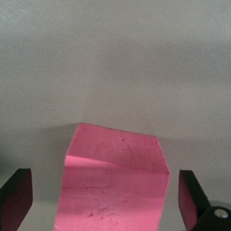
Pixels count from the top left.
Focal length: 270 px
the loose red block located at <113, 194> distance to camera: 15 cm.
